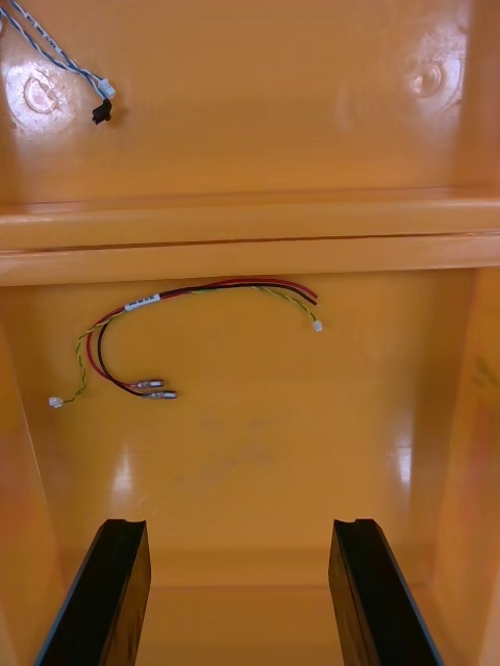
Q1. point (30, 413) vs point (367, 235), which is further away
A1. point (30, 413)

Q2. So which is further, point (388, 287) or point (96, 230)?
A2. point (388, 287)

Q3. Calculate the distance from point (30, 413) to point (388, 287). Report lengths in centimeters. Just the number.
A3. 25.6

Q4. What depth does the camera see point (302, 444) at? Report lengths in centimeters. Just the number.
A4. 29.3

Q5. In the actual world, point (292, 236) is how far from point (367, 235)? Report lengths in centimeters. Just the number.
A5. 3.4

Q6. Estimate how far from the lens point (292, 236) is. Report lengths in centimeters. Just the number.
A6. 18.4

Q7. Along the viewing direction, how far away is point (228, 180)? Report lengths in centimeters. Just the number.
A7. 23.7

Q8. Please estimate how far point (96, 230) lies from point (302, 444). Report lengths in centimeters. Just the number.
A8. 19.9

